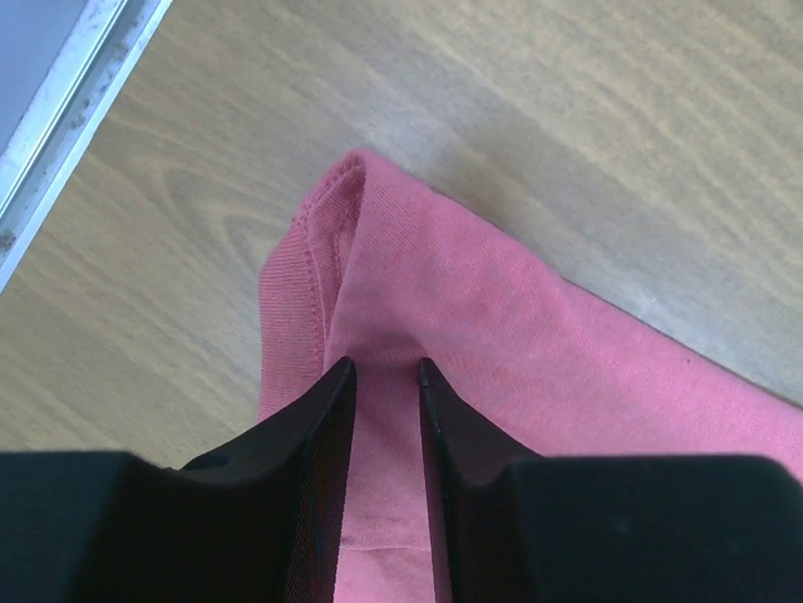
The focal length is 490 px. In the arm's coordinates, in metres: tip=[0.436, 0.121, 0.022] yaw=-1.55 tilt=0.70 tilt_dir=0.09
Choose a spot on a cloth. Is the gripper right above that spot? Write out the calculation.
Cloth: pixel (385, 275)
Spot straight below the gripper: (384, 367)
Gap right in the image ≈ 0.001 m
Gap up in the image ≈ 0.029 m
Image right, in the arm's axes = (cos(yaw), sin(yaw)) = (cos(-1.55), sin(-1.55)) = (0.021, -1.000)
Image up, in the arm's axes = (-sin(yaw), cos(yaw)) = (1.000, 0.021)
Move = gap right × image right + gap up × image up = 0.001 × (0.021, -1.000) + 0.029 × (1.000, 0.021) = (0.029, 0.000) m
Goal = tip + move = (0.436, 0.121) + (0.029, 0.000) = (0.465, 0.121) m
Length of the move = √(0.029² + 0.000²) = 0.029 m
Lined up (within 0.02 m)? 0.029 ≥ 0.02, so no
